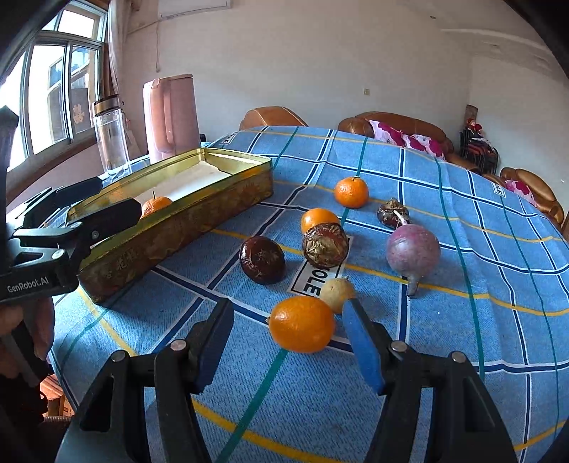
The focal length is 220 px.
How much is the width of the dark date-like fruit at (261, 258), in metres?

0.036 metres

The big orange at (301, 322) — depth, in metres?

0.116 metres

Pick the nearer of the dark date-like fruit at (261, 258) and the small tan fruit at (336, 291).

the small tan fruit

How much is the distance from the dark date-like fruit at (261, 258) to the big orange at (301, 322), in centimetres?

6.7 centimetres

